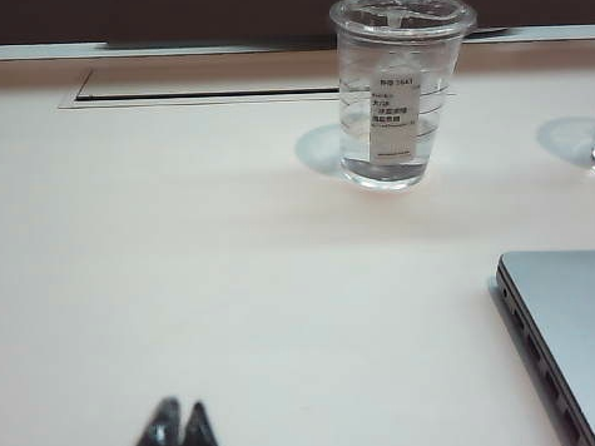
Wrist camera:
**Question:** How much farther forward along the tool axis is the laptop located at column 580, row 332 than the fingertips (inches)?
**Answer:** Approx. 5.8 inches.

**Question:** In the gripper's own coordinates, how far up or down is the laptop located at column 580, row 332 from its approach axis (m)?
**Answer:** It's 0.112 meters down.

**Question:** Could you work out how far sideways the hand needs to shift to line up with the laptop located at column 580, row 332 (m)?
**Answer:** Roughly 0.172 meters right.

